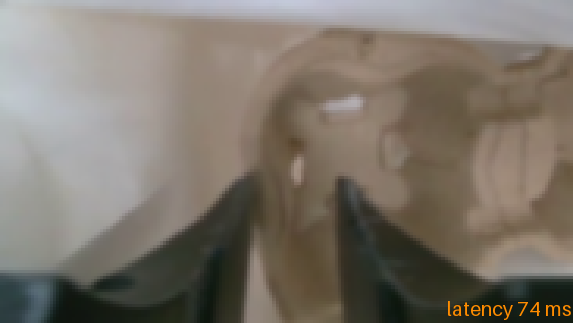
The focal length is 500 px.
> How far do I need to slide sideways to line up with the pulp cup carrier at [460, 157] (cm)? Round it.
5 centimetres right
